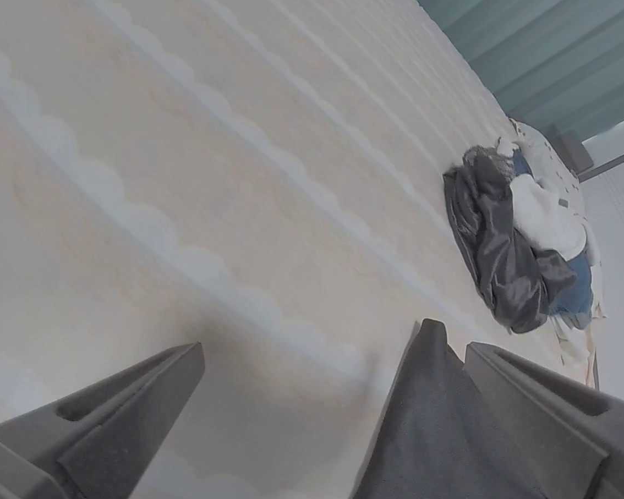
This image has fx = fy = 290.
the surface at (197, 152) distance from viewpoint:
0.129 meters
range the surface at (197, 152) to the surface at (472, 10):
1.483 meters
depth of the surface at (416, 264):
0.208 meters
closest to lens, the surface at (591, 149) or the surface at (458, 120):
the surface at (458, 120)
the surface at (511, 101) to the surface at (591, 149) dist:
0.497 meters
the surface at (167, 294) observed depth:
0.106 meters
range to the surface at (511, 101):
1.140 meters
